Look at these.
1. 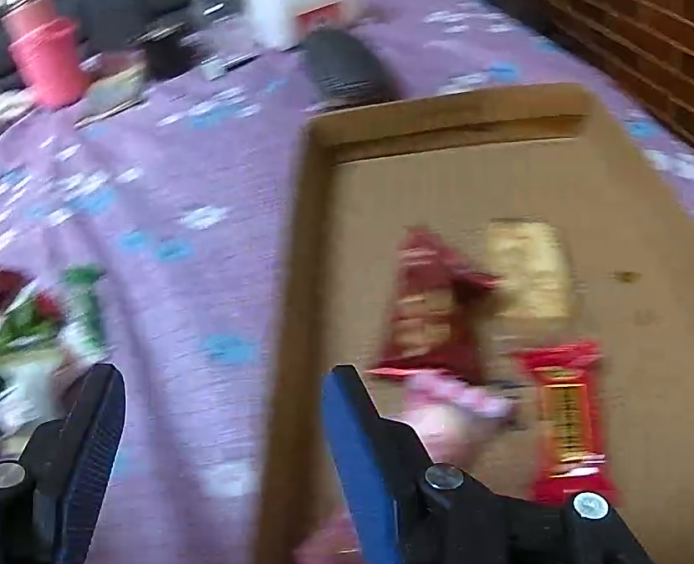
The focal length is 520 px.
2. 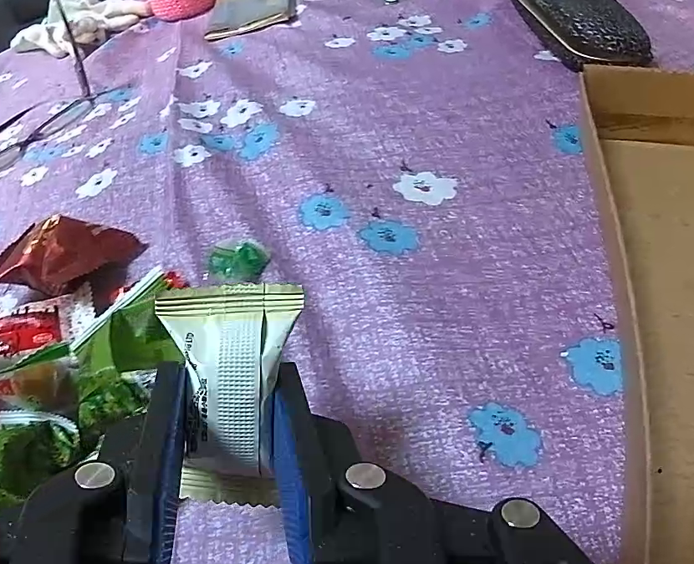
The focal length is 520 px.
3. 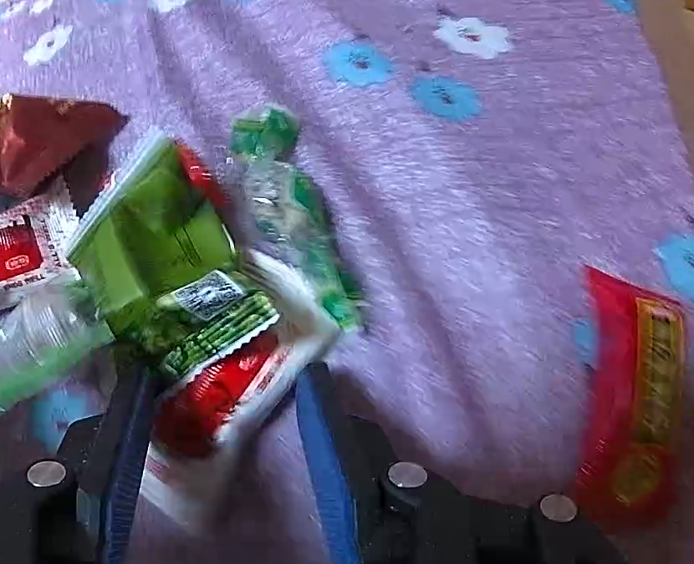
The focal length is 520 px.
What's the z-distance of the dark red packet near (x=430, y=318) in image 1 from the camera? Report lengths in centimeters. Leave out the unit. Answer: 21.8
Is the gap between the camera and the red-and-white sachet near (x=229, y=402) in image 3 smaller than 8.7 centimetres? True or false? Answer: False
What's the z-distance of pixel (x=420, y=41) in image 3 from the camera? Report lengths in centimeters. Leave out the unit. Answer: 17.0
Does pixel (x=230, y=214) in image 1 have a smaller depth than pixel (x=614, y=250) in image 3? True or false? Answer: False
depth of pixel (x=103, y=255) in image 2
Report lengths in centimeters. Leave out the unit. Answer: 21.2
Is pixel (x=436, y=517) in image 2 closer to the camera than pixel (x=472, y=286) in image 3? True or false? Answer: True
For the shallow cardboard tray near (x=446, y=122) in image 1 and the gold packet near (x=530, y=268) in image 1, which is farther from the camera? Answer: shallow cardboard tray
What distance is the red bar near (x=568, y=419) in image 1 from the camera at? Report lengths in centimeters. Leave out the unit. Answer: 18.2
